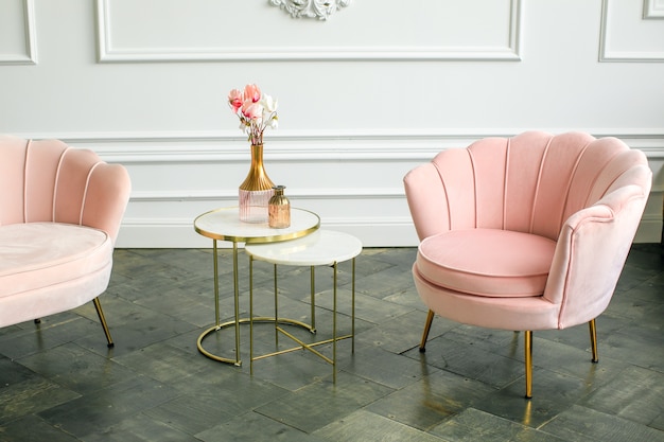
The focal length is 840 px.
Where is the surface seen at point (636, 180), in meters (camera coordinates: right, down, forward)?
(0.99, -0.13, 2.71)

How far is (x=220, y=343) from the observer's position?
315 centimetres

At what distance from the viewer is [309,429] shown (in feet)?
8.12

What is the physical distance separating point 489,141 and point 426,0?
1.31 metres

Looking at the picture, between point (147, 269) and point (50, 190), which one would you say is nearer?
point (50, 190)

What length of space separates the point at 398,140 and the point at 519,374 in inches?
72.2

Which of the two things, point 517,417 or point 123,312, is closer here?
point 517,417

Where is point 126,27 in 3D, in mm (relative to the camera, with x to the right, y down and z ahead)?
(-1048, -991, 4266)

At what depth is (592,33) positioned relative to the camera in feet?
14.2

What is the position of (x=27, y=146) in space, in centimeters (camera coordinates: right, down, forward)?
(-123, -30, 337)

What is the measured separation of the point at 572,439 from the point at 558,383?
40 centimetres

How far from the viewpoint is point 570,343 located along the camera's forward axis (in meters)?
3.14

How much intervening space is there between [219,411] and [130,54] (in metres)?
2.32

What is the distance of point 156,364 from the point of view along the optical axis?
9.71 ft

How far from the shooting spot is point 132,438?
243cm

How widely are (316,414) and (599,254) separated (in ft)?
3.32

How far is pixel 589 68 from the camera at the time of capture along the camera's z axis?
4.38 meters

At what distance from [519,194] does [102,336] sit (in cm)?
169

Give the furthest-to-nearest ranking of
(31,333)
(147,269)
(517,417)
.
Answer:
1. (147,269)
2. (31,333)
3. (517,417)

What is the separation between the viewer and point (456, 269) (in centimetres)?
270

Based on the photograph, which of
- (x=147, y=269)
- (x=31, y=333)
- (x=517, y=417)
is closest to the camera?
(x=517, y=417)

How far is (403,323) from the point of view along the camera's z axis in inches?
133
